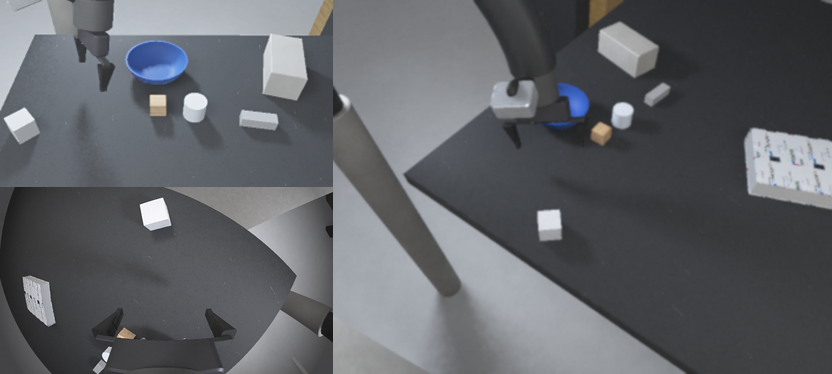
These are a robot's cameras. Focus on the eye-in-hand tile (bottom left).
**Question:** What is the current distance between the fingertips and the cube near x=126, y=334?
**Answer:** 11.2 centimetres.

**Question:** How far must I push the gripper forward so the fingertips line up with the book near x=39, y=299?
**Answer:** About 7.5 centimetres, forward only.

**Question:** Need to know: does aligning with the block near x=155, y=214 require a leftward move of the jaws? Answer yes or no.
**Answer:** Yes

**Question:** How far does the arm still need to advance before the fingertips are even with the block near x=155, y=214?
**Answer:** Around 5.1 centimetres to go.

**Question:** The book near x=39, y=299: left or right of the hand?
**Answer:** Confirmed: left.

